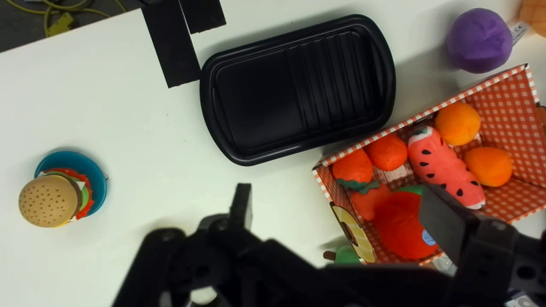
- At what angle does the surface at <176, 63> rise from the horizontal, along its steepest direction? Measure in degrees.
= 0
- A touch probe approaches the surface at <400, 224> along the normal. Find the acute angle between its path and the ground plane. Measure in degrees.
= 28
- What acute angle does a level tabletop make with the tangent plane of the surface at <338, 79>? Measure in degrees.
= 0
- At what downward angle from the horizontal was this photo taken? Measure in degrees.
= 76
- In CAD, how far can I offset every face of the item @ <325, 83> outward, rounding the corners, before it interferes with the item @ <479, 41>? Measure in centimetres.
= 7.6
